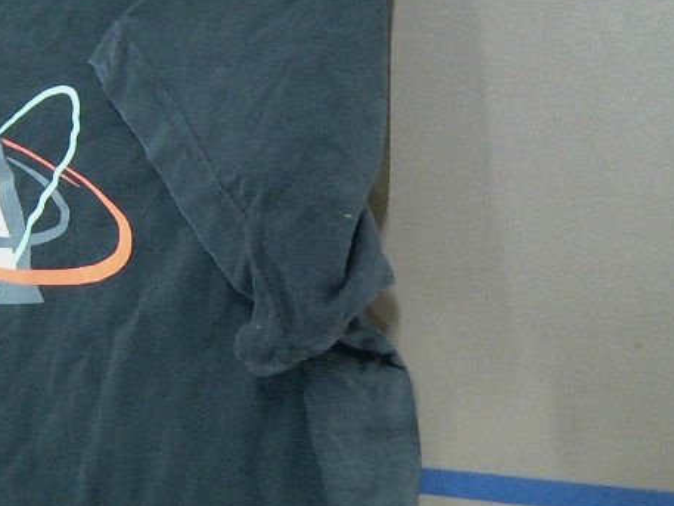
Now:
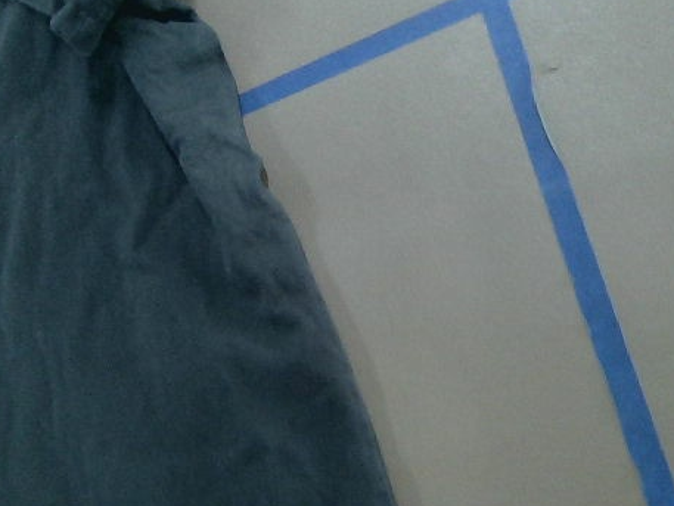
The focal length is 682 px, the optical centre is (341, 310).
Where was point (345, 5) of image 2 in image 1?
[573, 433]
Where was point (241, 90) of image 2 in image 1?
[425, 466]
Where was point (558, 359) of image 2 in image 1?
out of view
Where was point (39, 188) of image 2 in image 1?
[184, 464]
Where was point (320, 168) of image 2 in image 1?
out of view
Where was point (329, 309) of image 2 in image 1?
out of view
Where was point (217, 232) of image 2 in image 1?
out of view
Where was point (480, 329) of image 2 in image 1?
out of view
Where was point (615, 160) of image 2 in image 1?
out of view
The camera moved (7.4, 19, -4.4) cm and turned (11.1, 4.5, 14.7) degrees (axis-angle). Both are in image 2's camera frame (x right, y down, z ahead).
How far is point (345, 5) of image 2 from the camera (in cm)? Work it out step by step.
Same point in image 1: (573, 433)
Lens distortion: small
Without the rotation = (573, 433) rotated by (-11.1, -4.5, -14.7) degrees = (565, 510)
Disparity in y = 510 - 5 = 505 px
Pixels from centre = 510 - 310 = 200 px
Depth = (focal length × move down - pixels from centre × move ahead) / disparity = (682 × 19 - 200 × (-4.4)) / 505 = (12958 - (-880)) / 505 = 13838 / 505 = 27.4 cm
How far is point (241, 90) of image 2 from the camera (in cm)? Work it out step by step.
Same point in image 1: (425, 466)
Lens distortion: small
Without the rotation = (425, 466) rotated by (-11.1, -4.5, -14.7) degrees = (431, 588)
Disparity in y = 588 - 90 = 498 px
Pixels from centre = 588 - 310 = 278 px
Depth = (focal length × move down - pixels from centre × move ahead) / disparity = (682 × 19 - 278 × (-4.4)) / 498 = (12958 - (-1223.2)) / 498 = 14181.2 / 498 = 28.5 cm
